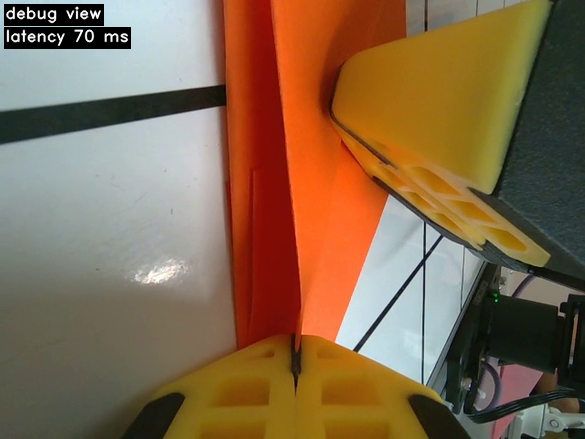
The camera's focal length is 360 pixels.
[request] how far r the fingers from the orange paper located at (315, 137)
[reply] 2.2 inches away.
